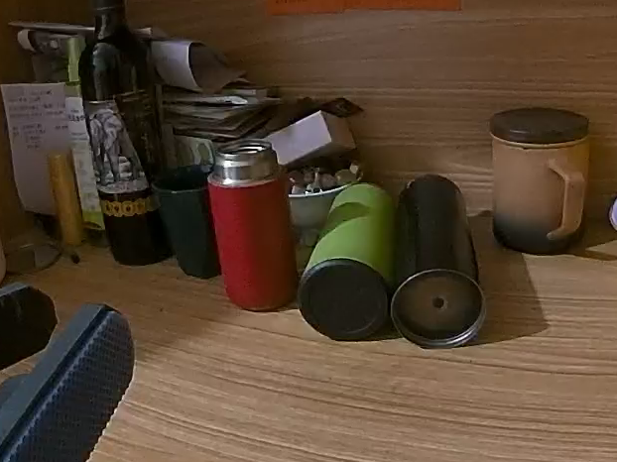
Q1. If a divider were set up midway between the red insulated cup seen at (247, 183) and the brown mug, which compartment would the brown mug end up in, from the camera's view: left or right?
A1. Right.

Q2. If an outpainting tool extended the scene outward past the brown mug, away from the dark green cup seen at (186, 233), which border would grow, left or right?
A2. Right.

Q3. Suppose the dark green cup seen at (186, 233) gets bumped leftward in the photo. Does that move it toward the centre?
A3. No.

